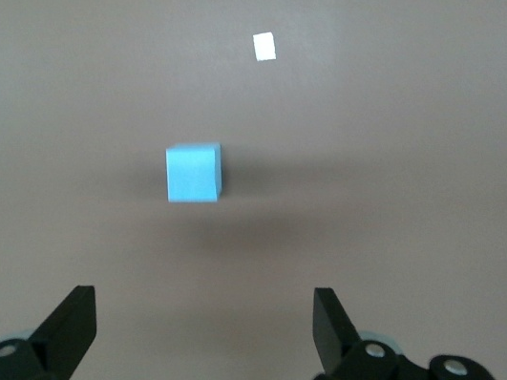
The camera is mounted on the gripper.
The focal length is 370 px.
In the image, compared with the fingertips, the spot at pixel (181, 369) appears lower.
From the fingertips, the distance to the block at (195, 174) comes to 268 mm.
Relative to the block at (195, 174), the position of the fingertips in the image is lower.
